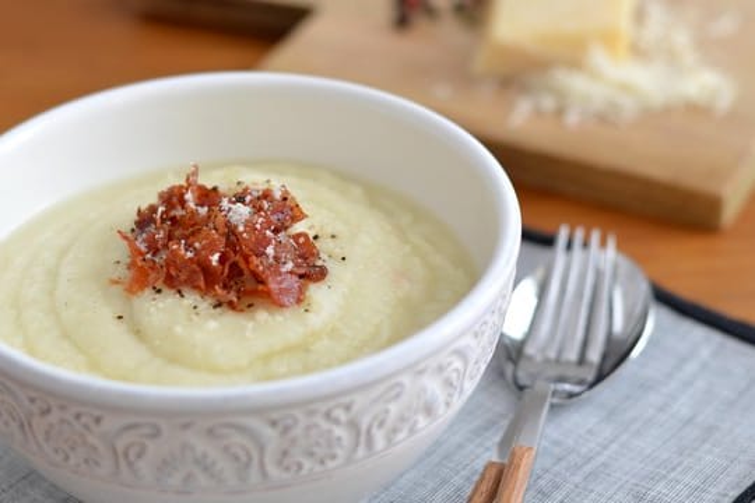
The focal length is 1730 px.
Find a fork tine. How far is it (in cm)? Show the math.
Location: (568, 296)
Edge pixels: (554, 359), (582, 227)
Size in pixels = √((582 − 554)² + (359 − 227)²) = 135 px
True size ≈ 3.7 cm
Depth = focal length × true size ÷ size in pixels = 1730 × 3.7 ÷ 135 = 47.4 cm
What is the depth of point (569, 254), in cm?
49.7
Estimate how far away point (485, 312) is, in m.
0.385
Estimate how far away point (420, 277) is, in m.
0.417
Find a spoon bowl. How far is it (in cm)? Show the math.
Location: (620, 333)
Edge pixels: (499, 341), (652, 308)
Size in pixels = √((652 − 499)² + (341 − 308)²) = 157 px
True size ≈ 4.3 cm
Depth = focal length × true size ÷ size in pixels = 1730 × 4.3 ÷ 157 = 47.4 cm
